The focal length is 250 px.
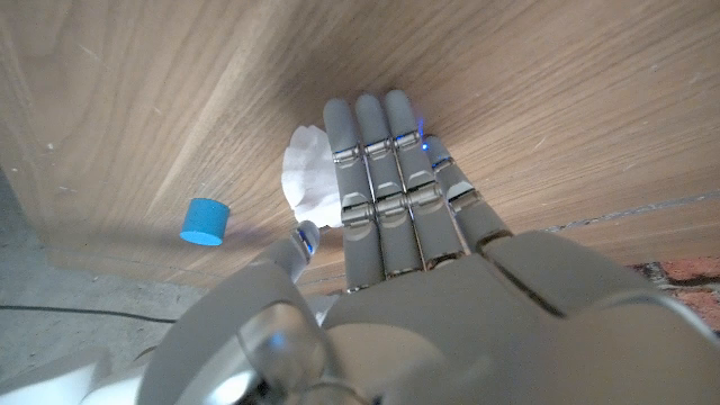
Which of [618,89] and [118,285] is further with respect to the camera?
[118,285]

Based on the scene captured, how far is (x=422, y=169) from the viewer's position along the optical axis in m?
0.109

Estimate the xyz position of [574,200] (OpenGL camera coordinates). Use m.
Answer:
(0.212, 0.007, -0.242)

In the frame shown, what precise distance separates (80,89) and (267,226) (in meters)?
0.191

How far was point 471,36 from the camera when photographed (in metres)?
0.112

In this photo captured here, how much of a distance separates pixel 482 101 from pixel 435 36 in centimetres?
5.0

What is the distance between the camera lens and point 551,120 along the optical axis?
155 millimetres

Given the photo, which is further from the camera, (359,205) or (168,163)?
(168,163)

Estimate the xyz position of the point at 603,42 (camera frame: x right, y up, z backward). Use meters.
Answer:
(0.114, 0.070, -0.115)

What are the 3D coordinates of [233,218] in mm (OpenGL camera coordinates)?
(-137, -10, -283)

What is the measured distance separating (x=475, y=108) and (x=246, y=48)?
0.410 ft

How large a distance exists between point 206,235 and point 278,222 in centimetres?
7.7

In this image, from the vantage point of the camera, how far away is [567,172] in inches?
8.00

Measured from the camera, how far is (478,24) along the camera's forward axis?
0.355ft

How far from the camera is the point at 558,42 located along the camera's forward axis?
114mm

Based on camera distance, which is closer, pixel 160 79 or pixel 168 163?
pixel 160 79

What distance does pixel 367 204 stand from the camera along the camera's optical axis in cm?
10.9

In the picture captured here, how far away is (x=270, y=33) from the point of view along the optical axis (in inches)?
4.38

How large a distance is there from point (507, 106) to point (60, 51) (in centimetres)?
23.0

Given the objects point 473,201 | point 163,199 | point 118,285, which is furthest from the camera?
point 118,285

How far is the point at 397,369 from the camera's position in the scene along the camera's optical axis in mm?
51

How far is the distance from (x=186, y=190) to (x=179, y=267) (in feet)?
1.195

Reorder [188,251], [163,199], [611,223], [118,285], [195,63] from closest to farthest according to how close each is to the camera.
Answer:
[195,63]
[163,199]
[611,223]
[188,251]
[118,285]
